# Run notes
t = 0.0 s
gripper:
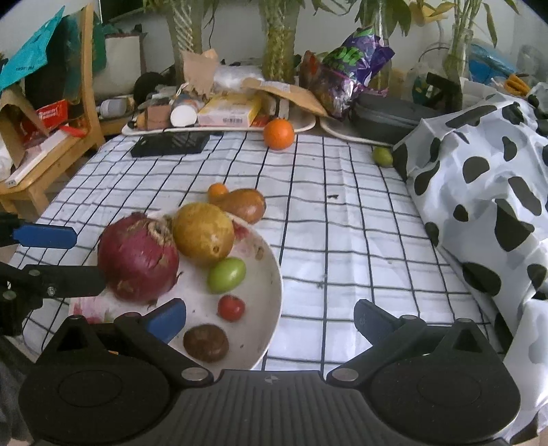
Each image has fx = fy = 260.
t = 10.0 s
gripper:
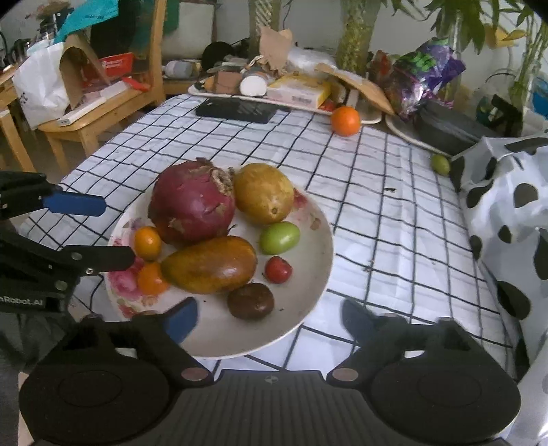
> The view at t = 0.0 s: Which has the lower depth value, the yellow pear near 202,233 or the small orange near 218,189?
the yellow pear
